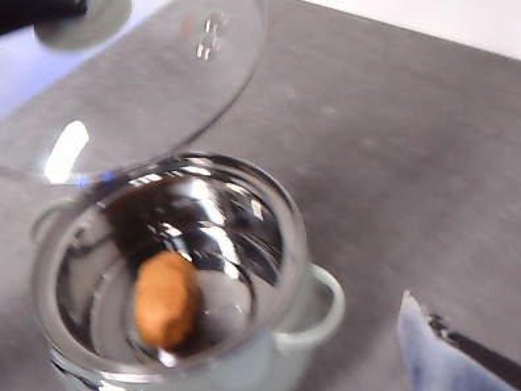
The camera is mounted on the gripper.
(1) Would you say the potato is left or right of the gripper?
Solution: Left.
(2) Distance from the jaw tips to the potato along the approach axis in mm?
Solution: About 328 millimeters.
